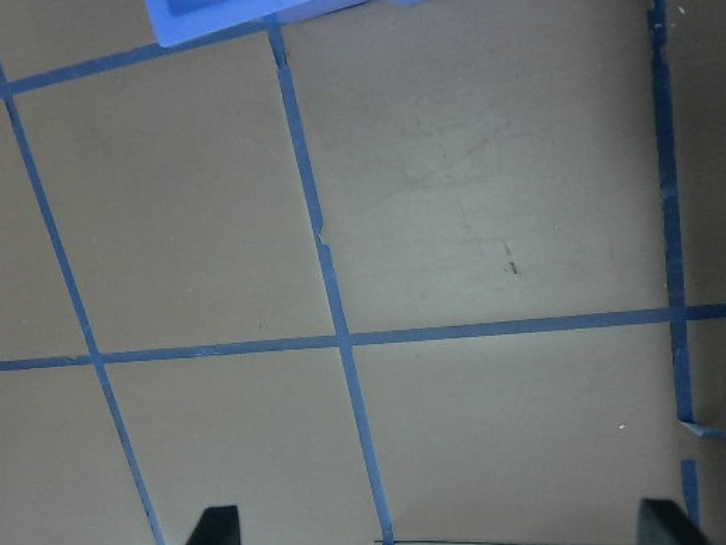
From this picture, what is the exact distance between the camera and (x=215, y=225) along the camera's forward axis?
1.681 ft

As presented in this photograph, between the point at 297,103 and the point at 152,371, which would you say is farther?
the point at 152,371

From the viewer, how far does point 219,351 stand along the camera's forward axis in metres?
0.549

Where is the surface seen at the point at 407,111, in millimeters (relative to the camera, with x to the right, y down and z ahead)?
(30, -108, 439)

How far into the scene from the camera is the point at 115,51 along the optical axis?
492 mm

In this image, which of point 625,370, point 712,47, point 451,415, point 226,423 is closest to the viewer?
point 712,47

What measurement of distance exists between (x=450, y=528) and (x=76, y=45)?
1.578 ft

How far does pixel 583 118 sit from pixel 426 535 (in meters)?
0.357

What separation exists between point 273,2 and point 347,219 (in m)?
0.196

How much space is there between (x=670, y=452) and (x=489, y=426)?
0.424ft

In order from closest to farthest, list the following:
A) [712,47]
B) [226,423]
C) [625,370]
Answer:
[712,47]
[625,370]
[226,423]

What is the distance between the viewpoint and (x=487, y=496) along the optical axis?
0.514 m

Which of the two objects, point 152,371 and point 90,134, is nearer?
point 90,134

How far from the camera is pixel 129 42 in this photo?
1.594ft

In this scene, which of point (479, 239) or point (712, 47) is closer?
point (712, 47)

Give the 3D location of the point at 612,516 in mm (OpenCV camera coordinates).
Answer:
(190, 185, 486)

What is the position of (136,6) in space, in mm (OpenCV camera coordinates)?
(-162, -191, 475)

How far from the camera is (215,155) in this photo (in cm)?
49.3

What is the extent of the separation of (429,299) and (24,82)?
14.24 inches

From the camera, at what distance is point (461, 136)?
43.3 cm

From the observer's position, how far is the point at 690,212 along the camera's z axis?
0.404 metres

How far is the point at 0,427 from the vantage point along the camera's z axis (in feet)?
2.170

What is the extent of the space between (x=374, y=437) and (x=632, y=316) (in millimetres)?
223
